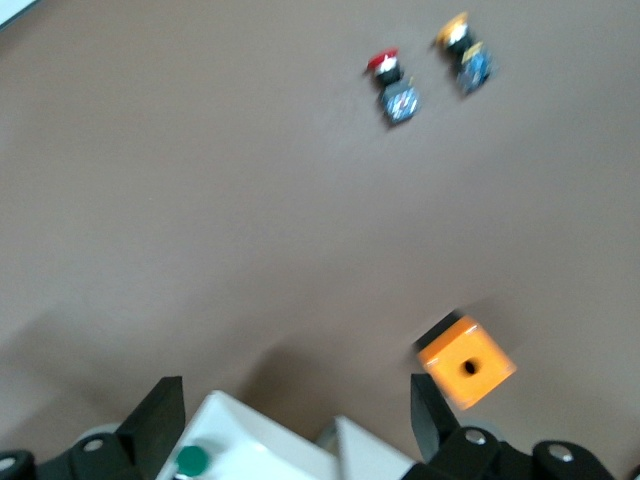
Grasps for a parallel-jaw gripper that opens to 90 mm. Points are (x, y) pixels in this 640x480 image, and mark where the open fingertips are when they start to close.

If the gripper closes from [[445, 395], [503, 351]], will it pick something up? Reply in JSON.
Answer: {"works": true}

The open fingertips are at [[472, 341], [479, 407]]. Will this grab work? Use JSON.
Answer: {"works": false, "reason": "finger_hits_object"}

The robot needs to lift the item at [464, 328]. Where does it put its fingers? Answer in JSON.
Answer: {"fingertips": [[432, 379], [489, 334]]}

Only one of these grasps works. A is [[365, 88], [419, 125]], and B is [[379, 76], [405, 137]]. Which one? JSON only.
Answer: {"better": "A", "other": "finger_hits_object"}

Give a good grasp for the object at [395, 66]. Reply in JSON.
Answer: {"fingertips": [[370, 98], [412, 80]]}

